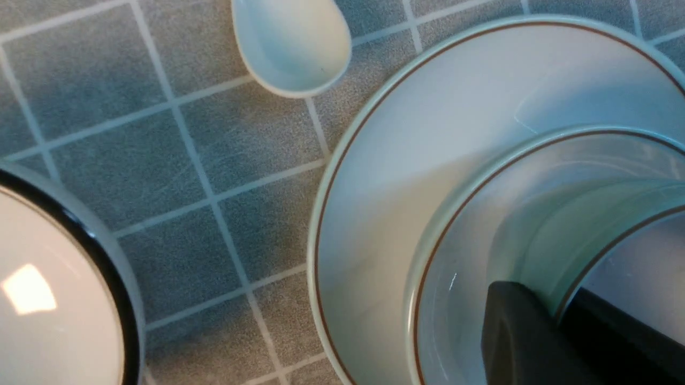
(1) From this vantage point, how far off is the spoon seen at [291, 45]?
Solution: 6 inches
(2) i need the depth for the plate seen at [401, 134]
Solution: 7 inches
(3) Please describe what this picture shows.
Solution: The picture shows pale, brown-rimmed dishes stacked on a gray tiled surface, with a white spoon, a black-rimmed white dish and black gripper fingers also in view.
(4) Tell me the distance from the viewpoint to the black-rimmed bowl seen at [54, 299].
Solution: 6 inches
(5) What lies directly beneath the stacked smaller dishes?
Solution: A larger pale plate with a brown rim lies beneath them.
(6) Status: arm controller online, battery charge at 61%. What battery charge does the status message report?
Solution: The reported battery charge is 61%.
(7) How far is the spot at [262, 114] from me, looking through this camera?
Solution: 7 inches
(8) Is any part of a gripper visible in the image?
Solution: Yes, it is.
